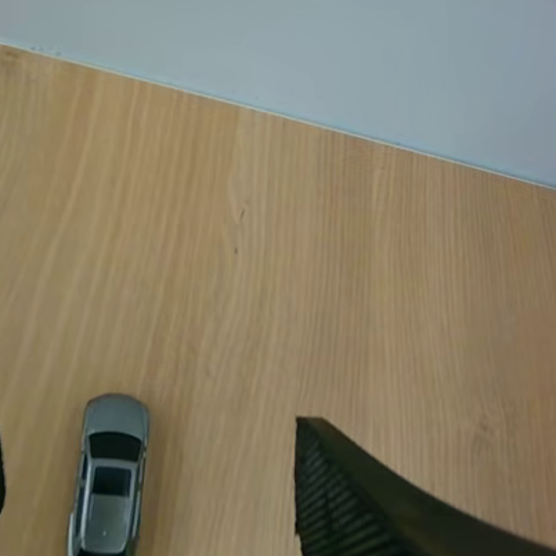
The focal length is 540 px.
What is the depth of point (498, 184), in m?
0.33
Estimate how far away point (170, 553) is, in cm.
21.3
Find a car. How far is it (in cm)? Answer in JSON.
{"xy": [105, 515], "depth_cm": 19.4}
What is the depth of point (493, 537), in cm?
6.7
